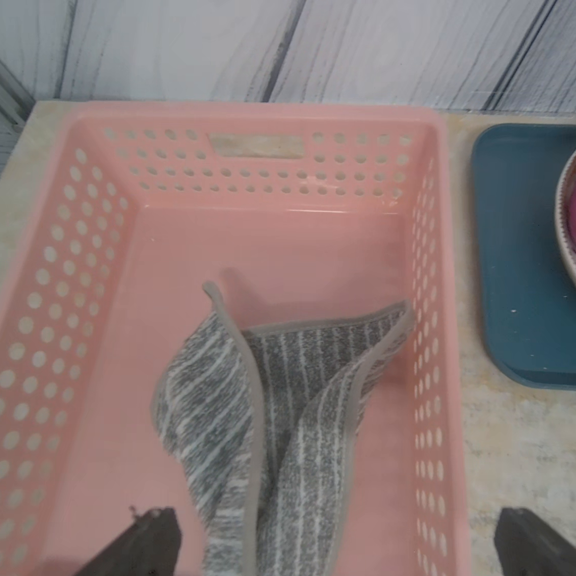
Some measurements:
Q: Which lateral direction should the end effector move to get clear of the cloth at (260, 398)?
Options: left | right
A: right
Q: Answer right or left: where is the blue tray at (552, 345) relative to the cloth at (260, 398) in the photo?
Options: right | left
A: right
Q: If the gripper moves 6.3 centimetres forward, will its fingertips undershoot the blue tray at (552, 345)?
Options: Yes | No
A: Yes
